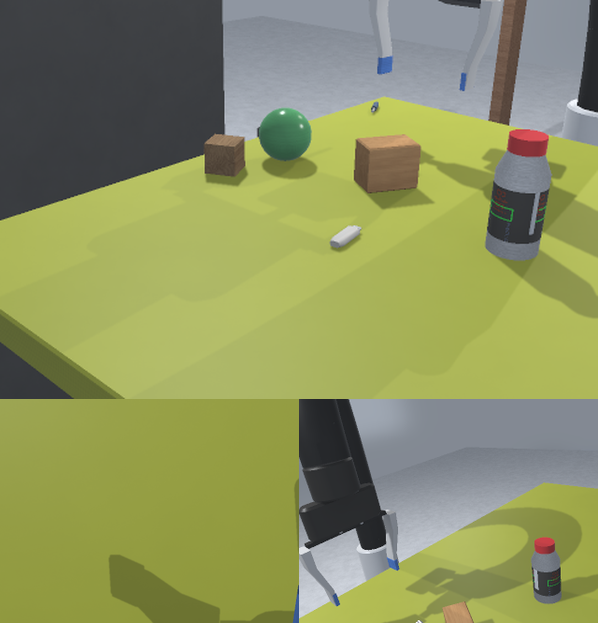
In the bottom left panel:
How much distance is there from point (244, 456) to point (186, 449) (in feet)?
0.091

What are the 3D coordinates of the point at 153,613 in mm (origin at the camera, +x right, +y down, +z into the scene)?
(3, 58, 172)

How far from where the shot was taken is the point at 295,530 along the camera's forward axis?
158 millimetres

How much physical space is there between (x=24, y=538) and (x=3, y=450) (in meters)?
0.045

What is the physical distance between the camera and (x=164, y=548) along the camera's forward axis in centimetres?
16.1

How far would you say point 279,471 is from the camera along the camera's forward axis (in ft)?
0.489

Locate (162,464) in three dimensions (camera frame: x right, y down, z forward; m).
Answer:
(0.006, -0.023, 0.149)

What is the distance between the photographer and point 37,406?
142 mm

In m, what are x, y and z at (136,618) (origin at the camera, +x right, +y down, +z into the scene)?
(-0.007, 0.061, 0.173)

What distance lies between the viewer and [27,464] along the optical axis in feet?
0.490

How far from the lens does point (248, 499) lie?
0.502ft

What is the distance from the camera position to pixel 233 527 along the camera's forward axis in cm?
15.7

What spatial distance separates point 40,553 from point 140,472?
0.227ft

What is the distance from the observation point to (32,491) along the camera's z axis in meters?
0.153

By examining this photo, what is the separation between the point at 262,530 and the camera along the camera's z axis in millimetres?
158
